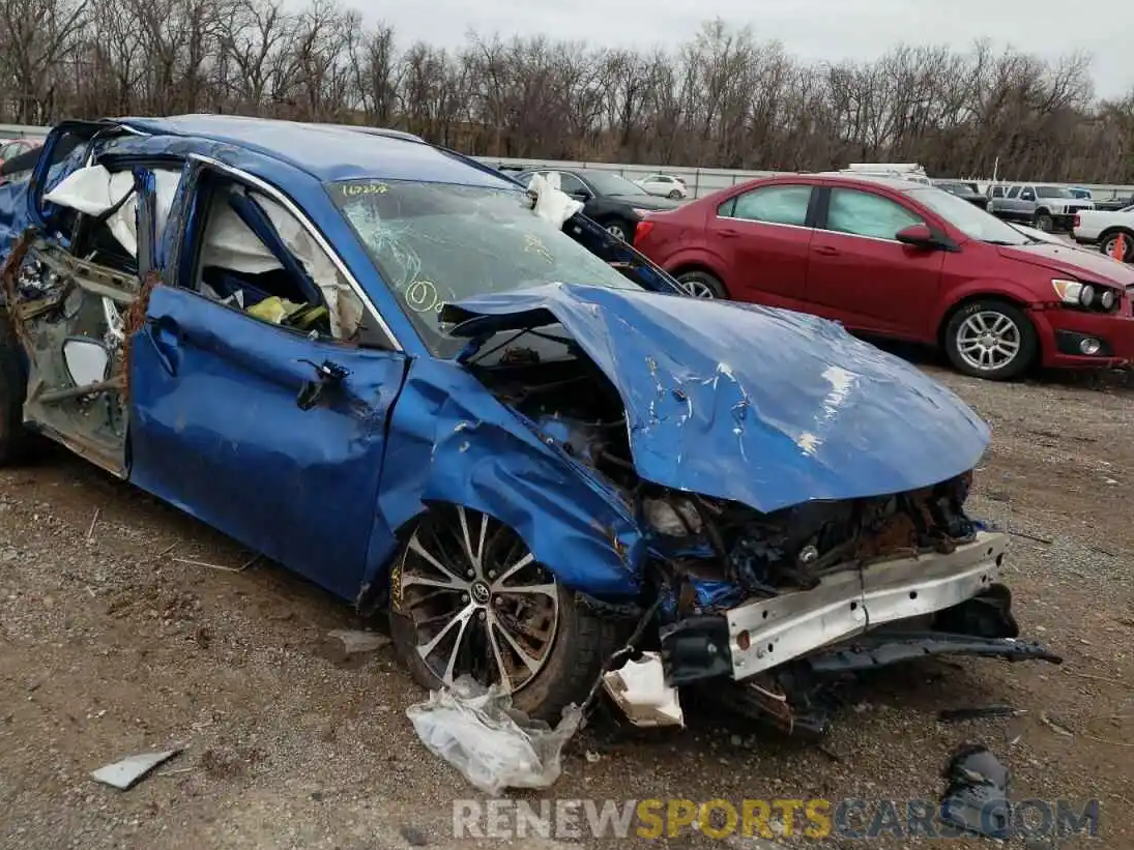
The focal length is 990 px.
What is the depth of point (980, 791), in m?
2.779
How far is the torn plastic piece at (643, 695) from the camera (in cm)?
259.8
